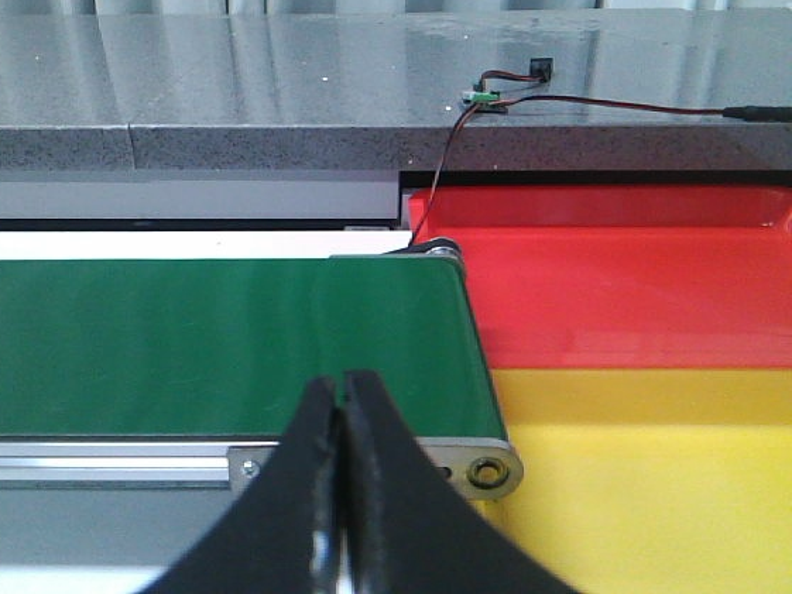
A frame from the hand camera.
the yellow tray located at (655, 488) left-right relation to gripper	right
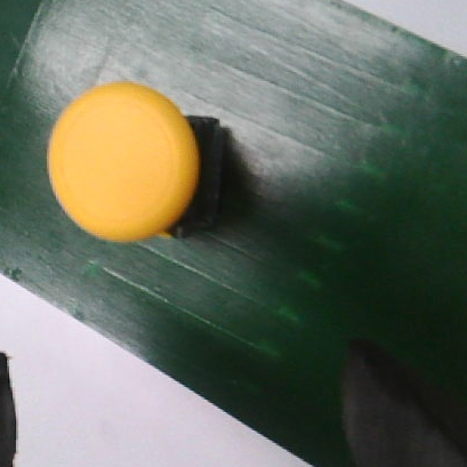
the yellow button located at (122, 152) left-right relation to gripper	left
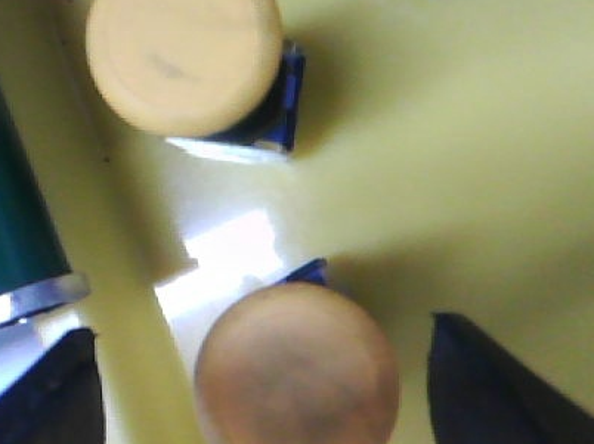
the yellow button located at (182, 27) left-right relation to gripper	left
